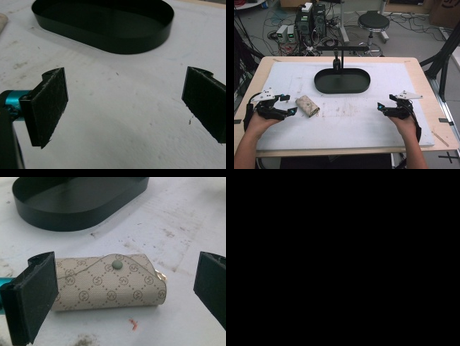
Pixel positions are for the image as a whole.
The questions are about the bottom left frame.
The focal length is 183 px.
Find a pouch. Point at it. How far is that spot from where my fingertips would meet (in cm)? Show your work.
Where the fingertips would meet: pixel (126, 270), depth ≈ 11.2 cm
Pouch: pixel (110, 282), depth ≈ 16.8 cm
Ahead = object depth − fingertip depth = 16.8 − 11.2 = 5.6 cm
Right of the fingertips ≈ -1.0 cm
Down from the fingertips ≈ 1.4 cm
Straight-line distance = √(ahead² + right² + down²) = √(5.6² + (-1.0)² + 1.4²) = 5.9 cm
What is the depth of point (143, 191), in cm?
38.3
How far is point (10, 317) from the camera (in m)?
0.068
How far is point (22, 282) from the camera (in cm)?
7.0
